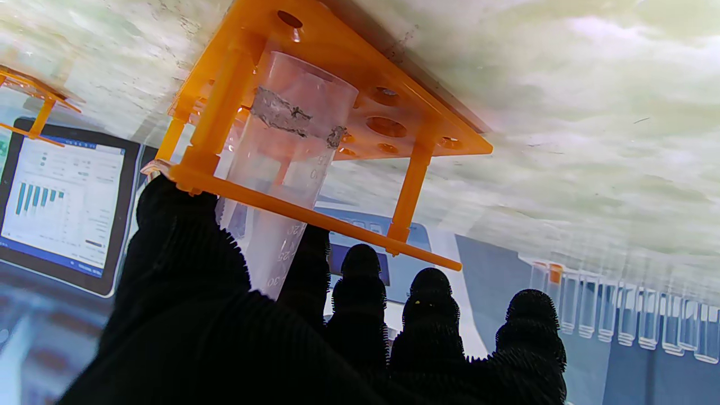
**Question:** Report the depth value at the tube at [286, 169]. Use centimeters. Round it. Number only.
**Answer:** 10

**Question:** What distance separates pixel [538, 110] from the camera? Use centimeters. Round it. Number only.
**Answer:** 10

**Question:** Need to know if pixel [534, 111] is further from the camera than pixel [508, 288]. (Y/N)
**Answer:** N

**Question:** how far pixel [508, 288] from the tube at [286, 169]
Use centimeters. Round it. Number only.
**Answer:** 67

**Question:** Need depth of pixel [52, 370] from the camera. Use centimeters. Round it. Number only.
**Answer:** 64

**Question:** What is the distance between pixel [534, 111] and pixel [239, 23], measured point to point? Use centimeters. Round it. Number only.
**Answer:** 9

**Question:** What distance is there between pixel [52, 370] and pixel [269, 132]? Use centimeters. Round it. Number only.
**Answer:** 90

